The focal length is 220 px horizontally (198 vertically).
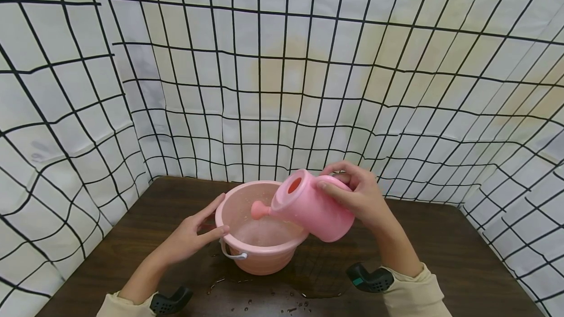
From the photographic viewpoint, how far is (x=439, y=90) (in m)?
0.49

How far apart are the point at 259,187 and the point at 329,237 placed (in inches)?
8.43

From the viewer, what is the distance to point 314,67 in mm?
488

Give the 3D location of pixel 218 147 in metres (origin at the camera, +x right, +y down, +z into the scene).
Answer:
(-0.181, -0.036, 0.639)

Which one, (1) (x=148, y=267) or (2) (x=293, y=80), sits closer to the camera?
(1) (x=148, y=267)

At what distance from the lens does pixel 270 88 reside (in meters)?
0.52

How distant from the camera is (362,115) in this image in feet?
1.83

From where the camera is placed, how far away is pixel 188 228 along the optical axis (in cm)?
38.3

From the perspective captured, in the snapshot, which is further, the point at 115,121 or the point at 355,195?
the point at 115,121

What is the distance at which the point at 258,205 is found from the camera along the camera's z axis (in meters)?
0.43

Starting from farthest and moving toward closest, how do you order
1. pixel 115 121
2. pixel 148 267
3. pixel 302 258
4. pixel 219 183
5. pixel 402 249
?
1. pixel 219 183
2. pixel 302 258
3. pixel 115 121
4. pixel 148 267
5. pixel 402 249

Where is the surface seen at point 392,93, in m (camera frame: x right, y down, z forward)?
(0.252, -0.165, 0.493)

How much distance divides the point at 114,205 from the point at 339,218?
530 millimetres

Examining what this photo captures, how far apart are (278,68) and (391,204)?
0.59 m

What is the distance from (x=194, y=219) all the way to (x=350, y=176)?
0.928ft

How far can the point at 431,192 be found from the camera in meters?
0.69

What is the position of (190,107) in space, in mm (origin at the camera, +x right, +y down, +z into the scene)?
(-235, -147, 575)

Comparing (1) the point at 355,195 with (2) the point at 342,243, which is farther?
(2) the point at 342,243

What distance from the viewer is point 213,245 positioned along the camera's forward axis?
1.731 ft

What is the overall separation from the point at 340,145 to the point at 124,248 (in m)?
0.59

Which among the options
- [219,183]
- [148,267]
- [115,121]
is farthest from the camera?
[219,183]

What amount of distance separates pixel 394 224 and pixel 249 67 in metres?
0.44

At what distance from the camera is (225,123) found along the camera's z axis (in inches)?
23.36
